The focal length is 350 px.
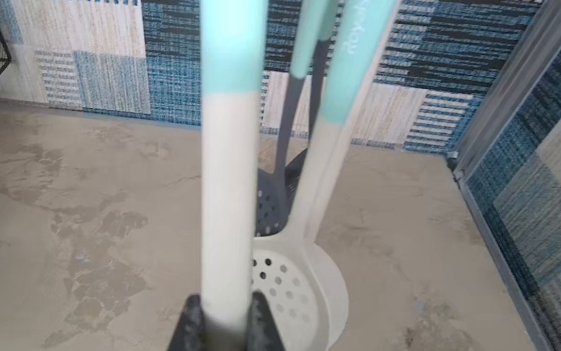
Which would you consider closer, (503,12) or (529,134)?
(503,12)

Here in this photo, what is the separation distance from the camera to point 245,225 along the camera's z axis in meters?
0.089

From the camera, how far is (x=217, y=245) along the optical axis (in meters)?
0.087

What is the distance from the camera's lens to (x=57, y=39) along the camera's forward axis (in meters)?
0.507

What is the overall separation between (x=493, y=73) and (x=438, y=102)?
0.082 m

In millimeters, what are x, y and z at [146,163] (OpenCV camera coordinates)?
(-217, -19, 535)

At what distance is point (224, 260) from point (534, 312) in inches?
23.47

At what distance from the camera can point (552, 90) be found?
52.6cm

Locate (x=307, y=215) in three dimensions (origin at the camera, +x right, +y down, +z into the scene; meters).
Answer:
(0.015, 0.023, 0.244)

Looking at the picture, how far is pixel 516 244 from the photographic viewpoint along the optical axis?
0.587 metres

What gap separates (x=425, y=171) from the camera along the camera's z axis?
0.632 m

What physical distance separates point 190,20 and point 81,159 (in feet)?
0.888

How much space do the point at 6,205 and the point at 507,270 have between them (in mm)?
727

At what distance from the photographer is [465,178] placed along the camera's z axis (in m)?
0.689

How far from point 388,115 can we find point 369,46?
499 mm

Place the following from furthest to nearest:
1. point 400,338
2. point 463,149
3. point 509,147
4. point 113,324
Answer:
point 463,149 → point 509,147 → point 400,338 → point 113,324

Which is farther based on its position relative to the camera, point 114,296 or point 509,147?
point 509,147

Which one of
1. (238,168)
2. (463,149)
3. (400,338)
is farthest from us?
(463,149)

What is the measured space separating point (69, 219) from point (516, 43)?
677mm

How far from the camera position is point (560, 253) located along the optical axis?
51.6 centimetres

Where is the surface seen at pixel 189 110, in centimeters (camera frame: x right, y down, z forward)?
(-17.1, -11.2, 61.6)

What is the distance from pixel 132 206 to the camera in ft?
1.578
